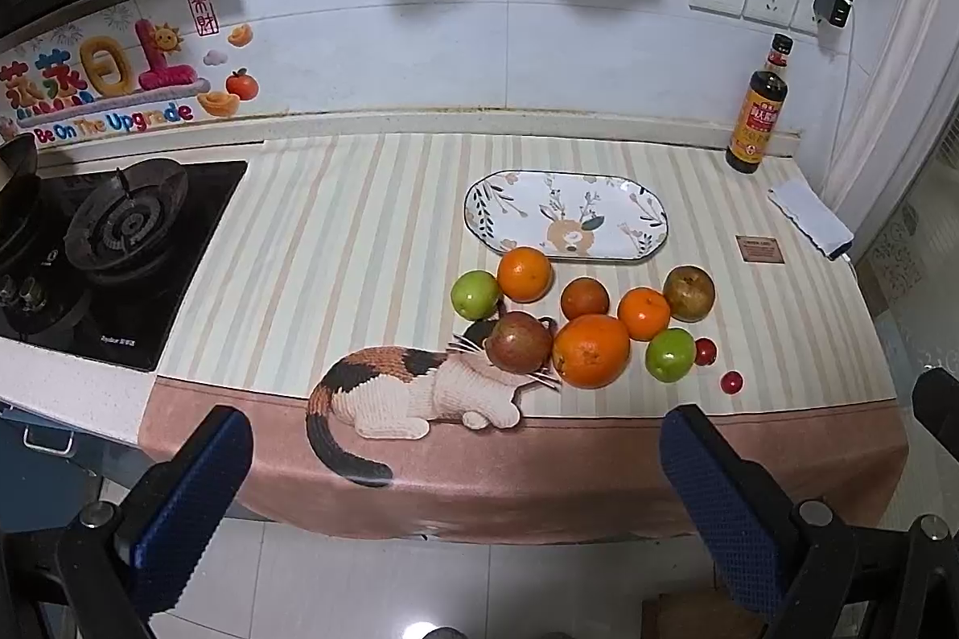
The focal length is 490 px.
Query: Would placing the deer-patterned plate at pixel (565, 216) require more free space than placing the green apple at pixel (668, 357)?
A. yes
B. no
Result: A
Query: If a vertical line swept across the image from left to right, which would it hit last: the gas stove at pixel (91, 274) or the green apple at pixel (668, 357)?
A. the gas stove
B. the green apple
Result: B
Query: Were the green apple at pixel (668, 357) exchanged with an item placed at the very middle of the picture, in which direction, left or right, would the green apple at pixel (668, 357) be carried?
A. right
B. left
Result: B
Query: If this photo were printed and then turned round through a half circle, which side would the gas stove at pixel (91, 274) be on, right or left?
A. right
B. left
Result: A
